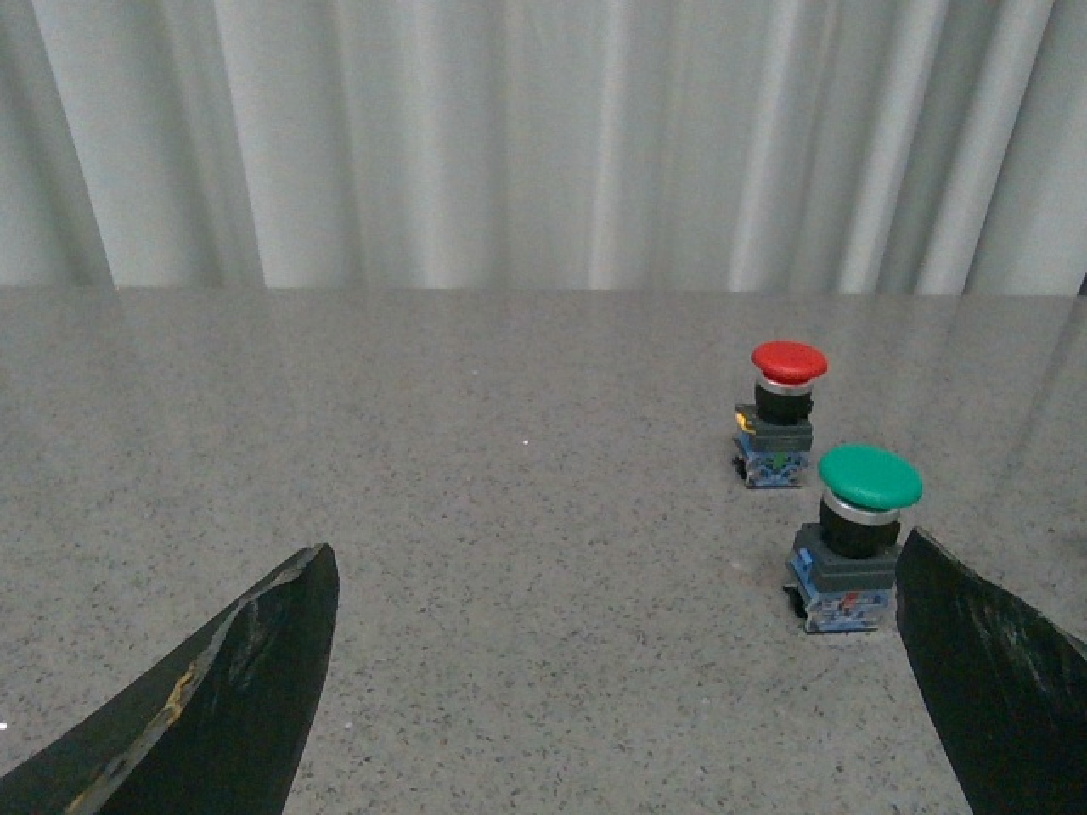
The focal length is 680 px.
One statement says the red button @ 790,364 is right of the image centre; another says it is left. Which should be accepted, the second or the first? -> the first
If a printed copy of the photo were rotated by 180 degrees once, where would the green button @ 867,476 be, right or left? -> left
